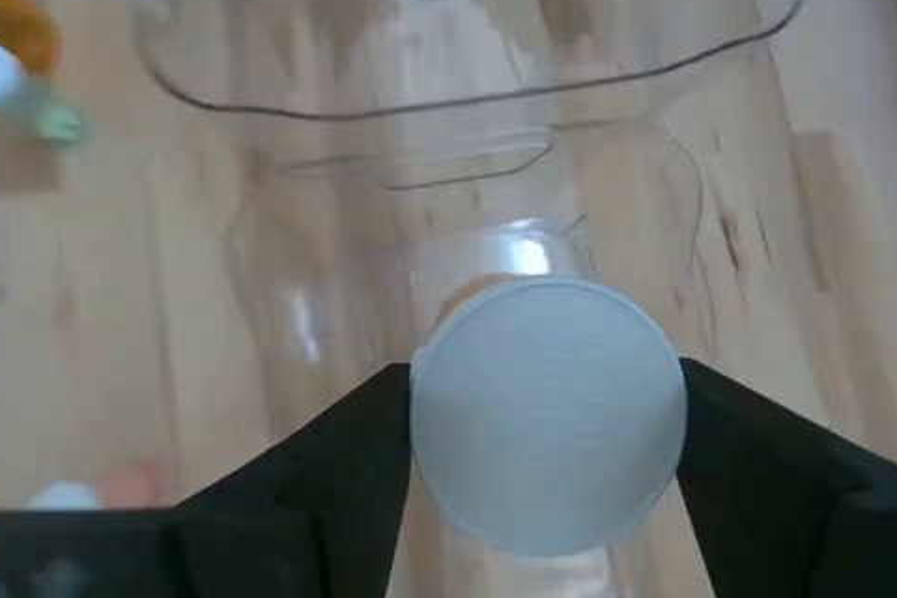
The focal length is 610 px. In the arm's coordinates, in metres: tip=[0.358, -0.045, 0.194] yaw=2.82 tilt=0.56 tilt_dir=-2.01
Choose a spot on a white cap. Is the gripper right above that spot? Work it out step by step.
White cap: pixel (546, 408)
Going straight down, the gripper lands at: (516, 384)
Offset right in the picture ≈ 0.001 m
Offset up in the picture ≈ -0.004 m
Picture right, in the arm's axes = (cos(yaw), sin(yaw)) = (cos(2.82), sin(2.82)) = (-0.949, 0.316)
Picture up, in the arm's axes = (-sin(yaw), cos(yaw)) = (-0.316, -0.949)
Move = offset right × picture right + offset up × picture up = 0.001 × (-0.949, 0.316) + (-0.004) × (-0.316, -0.949) = (0.000, 0.004) m
Goal = tip + move = (0.358, -0.045) + (0.000, 0.004) = (0.358, -0.041) m
Distance to move = √(0.000² + 0.004²) = 0.004 m
Lined up (within 0.02 m)? 0.004 < 0.02, so yes
